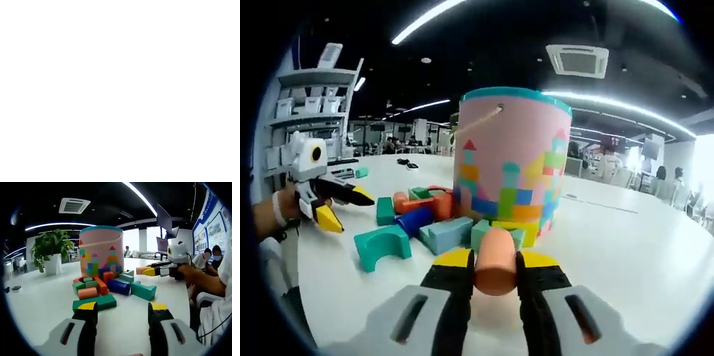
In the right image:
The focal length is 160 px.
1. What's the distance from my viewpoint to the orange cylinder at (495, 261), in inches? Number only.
3.5
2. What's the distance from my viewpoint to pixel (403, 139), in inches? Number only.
208.4
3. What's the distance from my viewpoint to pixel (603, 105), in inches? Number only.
132.1
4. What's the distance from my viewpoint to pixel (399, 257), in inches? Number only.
5.4
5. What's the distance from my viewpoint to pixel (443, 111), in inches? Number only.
206.0
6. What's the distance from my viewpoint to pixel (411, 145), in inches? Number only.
210.2
